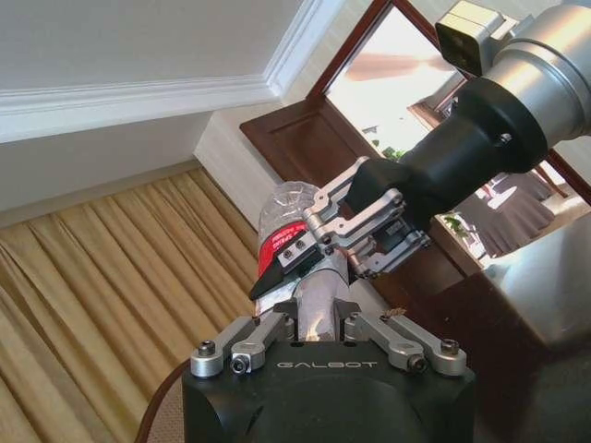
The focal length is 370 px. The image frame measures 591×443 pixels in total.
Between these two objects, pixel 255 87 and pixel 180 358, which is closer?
pixel 180 358

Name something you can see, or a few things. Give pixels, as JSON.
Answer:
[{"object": "bottle", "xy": [288, 206]}]

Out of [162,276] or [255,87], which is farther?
[255,87]

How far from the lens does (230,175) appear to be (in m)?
2.539

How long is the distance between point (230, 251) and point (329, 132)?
1.198 meters

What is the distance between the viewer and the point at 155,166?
8.282 ft

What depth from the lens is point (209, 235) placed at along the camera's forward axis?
286.7cm

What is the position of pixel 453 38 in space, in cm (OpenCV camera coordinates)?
(11.7, -14.1, 27.0)

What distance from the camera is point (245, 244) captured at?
118.18 inches

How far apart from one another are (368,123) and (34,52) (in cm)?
206.7

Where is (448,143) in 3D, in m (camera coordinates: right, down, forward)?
(0.092, -0.050, 0.220)

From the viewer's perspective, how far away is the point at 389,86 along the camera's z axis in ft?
8.627

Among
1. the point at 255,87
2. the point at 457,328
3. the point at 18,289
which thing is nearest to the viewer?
the point at 457,328

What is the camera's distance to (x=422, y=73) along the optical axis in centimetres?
238.1

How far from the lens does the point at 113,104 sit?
1.980 m

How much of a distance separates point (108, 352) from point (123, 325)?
0.180 meters

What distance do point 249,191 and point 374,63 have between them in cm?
130.2

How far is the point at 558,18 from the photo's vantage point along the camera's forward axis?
8.31 inches
